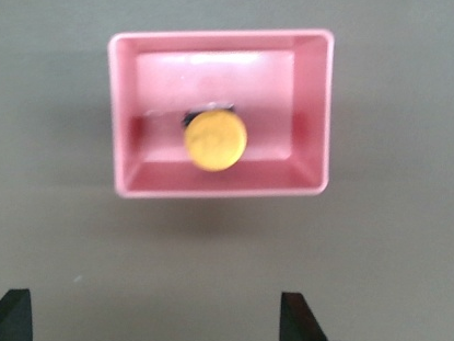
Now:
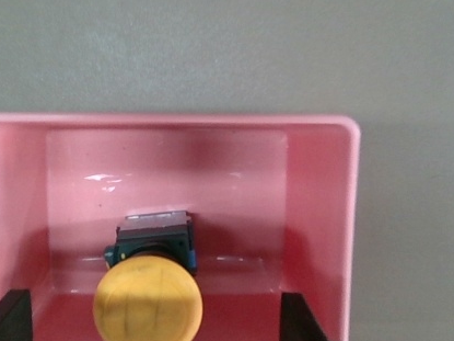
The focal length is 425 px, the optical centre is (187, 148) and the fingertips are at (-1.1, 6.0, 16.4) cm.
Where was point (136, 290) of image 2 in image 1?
[209, 127]
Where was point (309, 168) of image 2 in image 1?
[305, 71]
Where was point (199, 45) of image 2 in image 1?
out of view
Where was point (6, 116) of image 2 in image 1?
[130, 35]
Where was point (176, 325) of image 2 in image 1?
[231, 147]
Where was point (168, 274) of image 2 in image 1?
[227, 119]
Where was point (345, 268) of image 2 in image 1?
[325, 128]
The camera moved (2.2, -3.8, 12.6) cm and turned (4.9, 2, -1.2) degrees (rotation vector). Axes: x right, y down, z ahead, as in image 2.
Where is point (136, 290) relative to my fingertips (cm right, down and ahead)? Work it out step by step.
Match in image 1: (209, 127)
Lens distortion: small
Corrected for the turn = (209, 127) rotated by (-4.9, -2, 1.2) degrees = (194, 164)
Shift in y = 164 - 290 = -126 px
Pixels from centre = 164 - 148 = 16 px
Depth = (focal length * move down - pixels from centre * move ahead) / shift = (425 * (-3.8) - 16 * 12.6) / (-126) = (-1615 - 201.6) / (-126) = -1816.6 / (-126) = 14.4 cm
Right of the camera = (x - centre x) * depth / focal length = (136 - 187) * 14.4 / 425 = -1.7 cm
Down from the camera = (y - centre y) * depth / focal length = (290 - 148) * 14.4 / 425 = 4.8 cm
Offset = (right, down, depth) - fingertips = (-1.7, 4.8, 14.4) - (-1.1, 6.0, 16.4) = (-0.6, -1.2, -2.0) cm
Would the fingertips close on that exact spot? maybe
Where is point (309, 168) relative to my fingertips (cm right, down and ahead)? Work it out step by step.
Match in image 1: (305, 71)
Lens distortion: small
Corrected for the turn = (305, 71) rotated by (-4.9, -2, 1.2) degrees = (289, 111)
Shift in y = 111 - 168 = -57 px
Pixels from centre = 111 - 148 = -37 px
Depth = (focal length * move down - pixels from centre * move ahead) / shift = (425 * (-3.8) - (-37) * 12.6) / (-57) = (-1615 - (-466.2)) / (-57) = -1148.8 / (-57) = 20.2 cm
Right of the camera = (x - centre x) * depth / focal length = (309 - 187) * 20.2 / 425 = 5.8 cm
Down from the camera = (y - centre y) * depth / focal length = (168 - 148) * 20.2 / 425 = 1.0 cm
Offset = (right, down, depth) - fingertips = (5.8, 1.0, 20.2) - (-1.1, 6.0, 16.4) = (6.9, -5.0, 3.8) cm
Would the fingertips close on that exact spot? no
